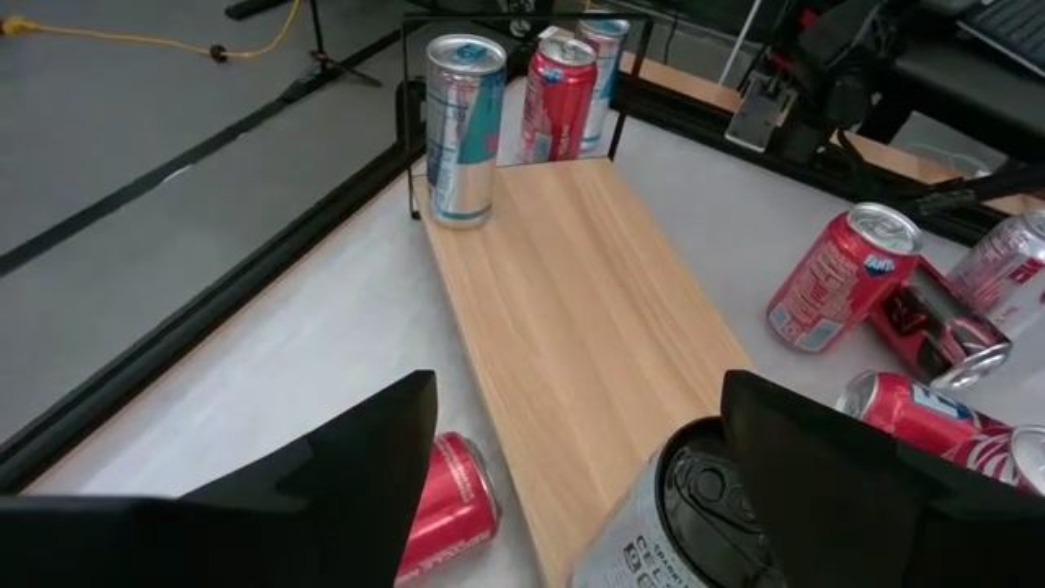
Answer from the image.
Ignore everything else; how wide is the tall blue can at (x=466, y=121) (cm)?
5.0 cm

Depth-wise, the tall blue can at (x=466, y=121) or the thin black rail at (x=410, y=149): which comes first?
the tall blue can

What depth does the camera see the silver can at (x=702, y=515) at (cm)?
14.5 cm

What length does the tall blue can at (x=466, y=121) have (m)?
0.136 m

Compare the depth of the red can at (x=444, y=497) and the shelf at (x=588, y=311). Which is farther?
the shelf

